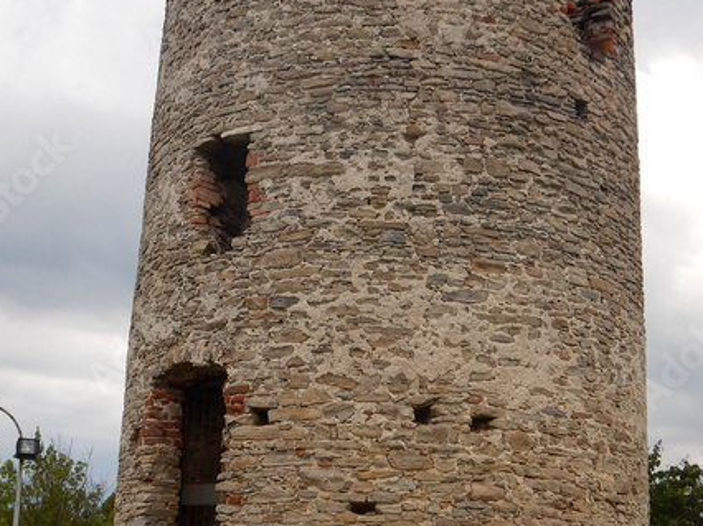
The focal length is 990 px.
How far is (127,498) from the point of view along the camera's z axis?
1058cm

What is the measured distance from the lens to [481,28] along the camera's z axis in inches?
417

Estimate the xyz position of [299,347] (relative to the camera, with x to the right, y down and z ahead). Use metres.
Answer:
(-0.50, 0.82, 9.55)

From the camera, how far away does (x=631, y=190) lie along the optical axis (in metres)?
11.3

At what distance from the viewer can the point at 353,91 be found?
10.3 meters

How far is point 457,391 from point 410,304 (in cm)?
96

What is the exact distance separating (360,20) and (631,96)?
346 centimetres

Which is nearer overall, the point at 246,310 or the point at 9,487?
the point at 246,310

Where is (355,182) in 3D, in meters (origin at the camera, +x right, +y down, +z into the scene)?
(0.04, -0.79, 9.96)

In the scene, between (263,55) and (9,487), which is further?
(9,487)

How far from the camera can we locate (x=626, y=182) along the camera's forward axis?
36.9 ft

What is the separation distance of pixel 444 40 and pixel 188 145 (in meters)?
2.97

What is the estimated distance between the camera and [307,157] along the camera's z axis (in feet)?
33.3

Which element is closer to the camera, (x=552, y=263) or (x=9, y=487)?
(x=552, y=263)

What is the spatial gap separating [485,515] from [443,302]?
2.07m

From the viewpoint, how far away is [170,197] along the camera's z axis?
1109 cm

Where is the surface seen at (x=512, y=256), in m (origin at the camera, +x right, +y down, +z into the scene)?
(1.59, -0.06, 9.91)

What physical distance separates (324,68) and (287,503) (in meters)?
4.44

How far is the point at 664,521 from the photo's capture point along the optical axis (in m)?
15.5

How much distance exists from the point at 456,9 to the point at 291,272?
10.8 feet

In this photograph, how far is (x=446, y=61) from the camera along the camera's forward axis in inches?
409
